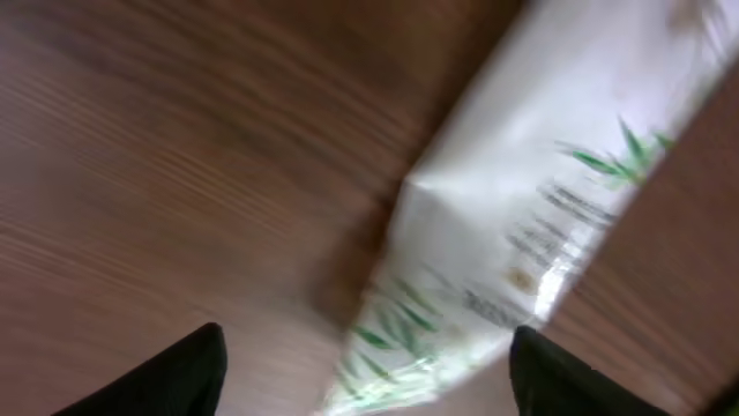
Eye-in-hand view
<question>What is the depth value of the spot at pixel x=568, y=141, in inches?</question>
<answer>It's roughly 6 in from the lens.</answer>
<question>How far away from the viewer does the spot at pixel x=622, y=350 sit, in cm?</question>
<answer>Maybe 21 cm.</answer>
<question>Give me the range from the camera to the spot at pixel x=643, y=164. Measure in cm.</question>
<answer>Approximately 16 cm.</answer>
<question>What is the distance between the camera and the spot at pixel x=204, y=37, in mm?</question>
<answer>Depth: 112 mm.</answer>
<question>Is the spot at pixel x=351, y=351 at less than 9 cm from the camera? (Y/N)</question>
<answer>N</answer>
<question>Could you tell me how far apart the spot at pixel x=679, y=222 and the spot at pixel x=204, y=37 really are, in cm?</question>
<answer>Looks like 22 cm.</answer>
